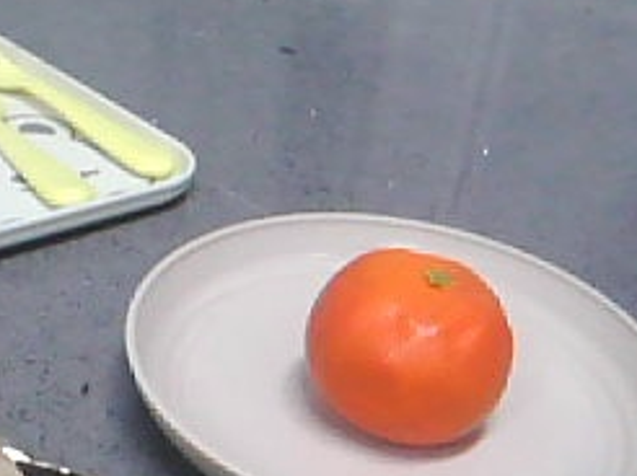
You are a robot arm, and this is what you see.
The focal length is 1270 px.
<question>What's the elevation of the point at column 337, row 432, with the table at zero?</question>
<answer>0.0 inches</answer>
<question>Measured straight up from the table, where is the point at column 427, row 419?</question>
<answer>1.0 inches</answer>
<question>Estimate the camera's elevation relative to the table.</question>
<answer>10.4 inches</answer>
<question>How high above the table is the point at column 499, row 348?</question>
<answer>1.8 inches</answer>
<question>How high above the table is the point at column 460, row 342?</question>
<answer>2.0 inches</answer>
